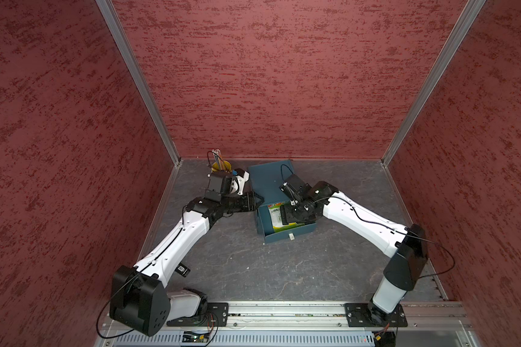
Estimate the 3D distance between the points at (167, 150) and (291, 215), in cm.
82.8
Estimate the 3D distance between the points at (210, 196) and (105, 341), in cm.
60.0
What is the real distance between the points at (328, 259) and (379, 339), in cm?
29.1
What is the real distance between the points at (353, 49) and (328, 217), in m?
0.666
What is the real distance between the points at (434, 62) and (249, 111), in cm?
78.1
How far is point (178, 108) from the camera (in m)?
1.026
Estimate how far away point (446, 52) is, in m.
0.814
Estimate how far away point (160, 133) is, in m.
1.095
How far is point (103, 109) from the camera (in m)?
0.726
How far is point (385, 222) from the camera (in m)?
0.489
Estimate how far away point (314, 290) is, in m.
0.811
